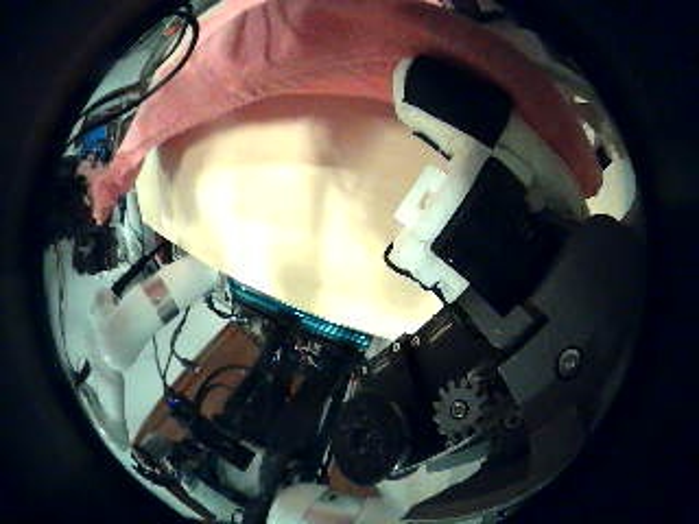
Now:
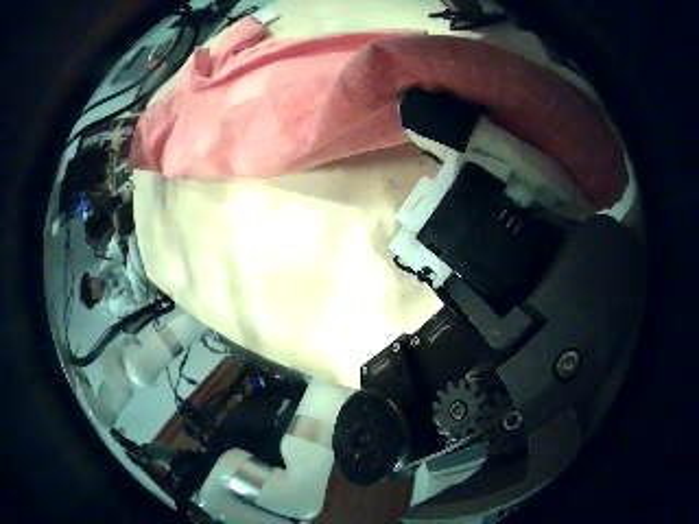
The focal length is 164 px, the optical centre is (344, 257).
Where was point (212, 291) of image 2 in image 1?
[248, 193]
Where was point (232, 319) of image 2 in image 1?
[278, 248]
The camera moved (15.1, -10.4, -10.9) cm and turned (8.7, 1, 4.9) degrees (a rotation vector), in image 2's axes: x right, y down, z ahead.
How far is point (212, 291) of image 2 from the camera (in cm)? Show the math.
Match in image 1: (248, 193)
Lens distortion: too large to triangulate
Depth ≈ 27.0 cm
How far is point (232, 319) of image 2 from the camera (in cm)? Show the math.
Match in image 1: (278, 248)
Lens distortion: too large to triangulate
Depth ≈ 28.1 cm
